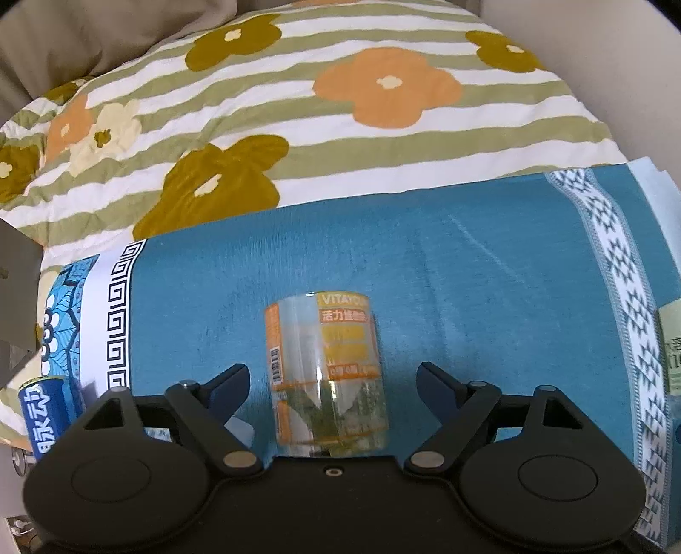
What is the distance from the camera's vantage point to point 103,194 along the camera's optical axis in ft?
1.66

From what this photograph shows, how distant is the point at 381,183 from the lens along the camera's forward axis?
453 mm

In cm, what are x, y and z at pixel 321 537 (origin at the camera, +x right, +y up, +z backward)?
(-0.2, -3.9, -4.1)

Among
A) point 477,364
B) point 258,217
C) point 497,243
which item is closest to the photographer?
point 477,364

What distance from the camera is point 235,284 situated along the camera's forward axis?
21.9 cm

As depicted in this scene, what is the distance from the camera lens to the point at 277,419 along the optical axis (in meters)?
0.14

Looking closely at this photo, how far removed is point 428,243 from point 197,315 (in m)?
0.17

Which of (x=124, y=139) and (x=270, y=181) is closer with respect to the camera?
(x=270, y=181)

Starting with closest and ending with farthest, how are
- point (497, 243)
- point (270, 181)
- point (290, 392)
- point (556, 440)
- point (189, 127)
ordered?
point (556, 440)
point (290, 392)
point (497, 243)
point (270, 181)
point (189, 127)

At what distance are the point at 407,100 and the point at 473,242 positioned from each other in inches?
17.09

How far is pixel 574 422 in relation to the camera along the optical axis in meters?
0.07

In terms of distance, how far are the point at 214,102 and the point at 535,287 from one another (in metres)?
0.66

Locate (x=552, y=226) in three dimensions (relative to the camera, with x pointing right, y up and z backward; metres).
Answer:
(0.182, 0.058, -0.214)

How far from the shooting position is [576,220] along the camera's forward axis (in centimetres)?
21.4

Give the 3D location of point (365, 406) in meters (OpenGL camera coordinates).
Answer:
(0.014, -0.050, -0.138)

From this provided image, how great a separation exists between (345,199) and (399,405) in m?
0.16

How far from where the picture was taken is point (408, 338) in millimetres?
198

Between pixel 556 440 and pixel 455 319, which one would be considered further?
pixel 455 319

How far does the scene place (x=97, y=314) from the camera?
0.22 m

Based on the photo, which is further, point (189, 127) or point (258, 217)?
point (189, 127)

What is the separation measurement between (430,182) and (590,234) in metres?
0.28

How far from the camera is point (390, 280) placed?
0.21 meters

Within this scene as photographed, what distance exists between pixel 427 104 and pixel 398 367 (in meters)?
0.52
